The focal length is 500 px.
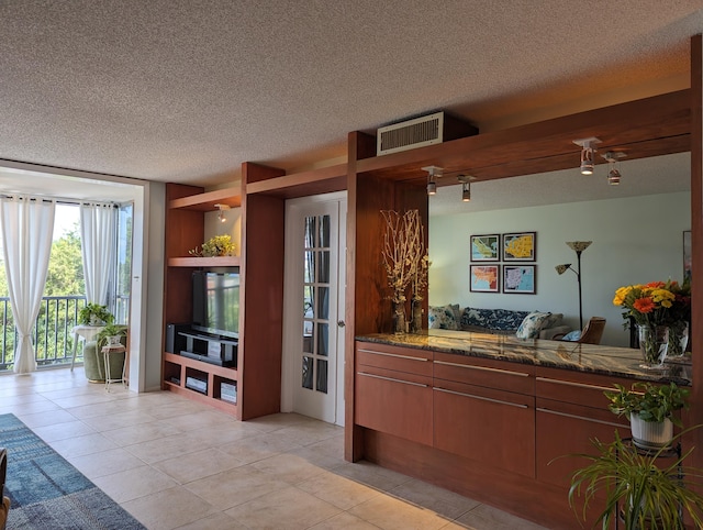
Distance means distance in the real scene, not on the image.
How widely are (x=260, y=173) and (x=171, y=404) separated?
247 cm

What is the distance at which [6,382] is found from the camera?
585 cm

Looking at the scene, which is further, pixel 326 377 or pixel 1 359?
pixel 1 359

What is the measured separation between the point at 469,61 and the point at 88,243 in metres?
6.15

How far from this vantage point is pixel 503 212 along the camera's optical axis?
3.74 metres

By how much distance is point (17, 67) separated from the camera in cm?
253

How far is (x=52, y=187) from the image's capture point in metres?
6.12

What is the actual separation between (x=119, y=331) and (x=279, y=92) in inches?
164

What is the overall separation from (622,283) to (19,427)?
475 cm

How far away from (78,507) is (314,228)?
2.85 m

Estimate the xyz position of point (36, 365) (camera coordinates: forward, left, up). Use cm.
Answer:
(657, 412, -132)

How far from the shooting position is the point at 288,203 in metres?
4.94

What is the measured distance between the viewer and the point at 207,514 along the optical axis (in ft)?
9.02

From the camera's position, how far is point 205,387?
16.8 feet

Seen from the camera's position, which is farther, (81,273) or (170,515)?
(81,273)

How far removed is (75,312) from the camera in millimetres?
7035

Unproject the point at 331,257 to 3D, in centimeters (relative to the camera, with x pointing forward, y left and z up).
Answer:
(459, 19, 7)

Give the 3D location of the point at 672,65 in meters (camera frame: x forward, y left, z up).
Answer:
(2.44, -1.56, 0.97)

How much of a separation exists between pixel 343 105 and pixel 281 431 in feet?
8.95

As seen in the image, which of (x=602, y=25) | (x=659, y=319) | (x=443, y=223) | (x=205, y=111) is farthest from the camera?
(x=443, y=223)

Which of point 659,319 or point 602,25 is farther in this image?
point 659,319

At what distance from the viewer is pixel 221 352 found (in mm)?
4977

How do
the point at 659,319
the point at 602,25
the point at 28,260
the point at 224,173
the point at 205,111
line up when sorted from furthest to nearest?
the point at 28,260 > the point at 224,173 > the point at 205,111 > the point at 659,319 > the point at 602,25
